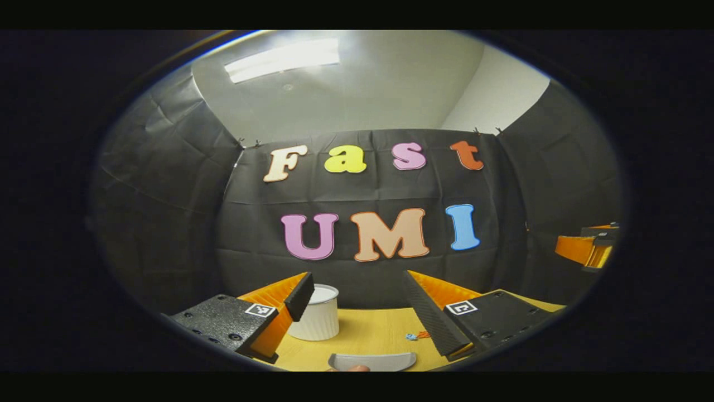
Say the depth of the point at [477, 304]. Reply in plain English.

Looking through the camera, the point at [477, 304] is about 6.7cm away.

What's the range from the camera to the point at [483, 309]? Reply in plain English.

The point at [483, 309] appears at a camera distance of 6.1cm.

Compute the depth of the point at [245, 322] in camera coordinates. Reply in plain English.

The z-distance from the camera to the point at [245, 322] is 5.7cm.

